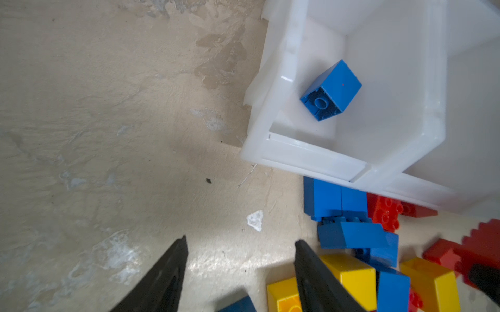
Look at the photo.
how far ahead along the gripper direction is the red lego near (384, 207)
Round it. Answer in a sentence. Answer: Along where the gripper points, the separation between its tips and the red lego near (384, 207) is 8cm.
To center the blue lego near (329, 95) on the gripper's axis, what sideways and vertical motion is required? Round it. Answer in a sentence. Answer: The sideways and vertical offset from the gripper's axis to the blue lego near (329, 95) is 8cm right and 6cm up.
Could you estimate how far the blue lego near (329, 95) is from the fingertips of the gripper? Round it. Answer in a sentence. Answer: The Euclidean distance from the gripper fingertips to the blue lego near (329, 95) is 14cm.
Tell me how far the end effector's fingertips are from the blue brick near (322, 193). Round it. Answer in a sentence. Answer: The Euclidean distance from the gripper fingertips to the blue brick near (322, 193) is 11cm.
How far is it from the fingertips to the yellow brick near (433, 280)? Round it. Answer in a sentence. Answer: The gap from the gripper tips to the yellow brick near (433, 280) is around 22cm.
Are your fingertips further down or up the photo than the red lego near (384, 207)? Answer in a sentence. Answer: In the photo, the fingertips appear further down.
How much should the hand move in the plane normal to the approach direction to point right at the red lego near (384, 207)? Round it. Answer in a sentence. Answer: To center the red lego near (384, 207) on the tool axis, the gripper moves 15cm right and 4cm down.
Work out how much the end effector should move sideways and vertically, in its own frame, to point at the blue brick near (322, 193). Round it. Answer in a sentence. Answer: The in-plane displacement from the gripper axis to the blue brick near (322, 193) amounts to 8cm right and 2cm down.
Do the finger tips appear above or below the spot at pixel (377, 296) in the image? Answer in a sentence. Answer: The finger tips appear above the spot at pixel (377, 296) in the image.
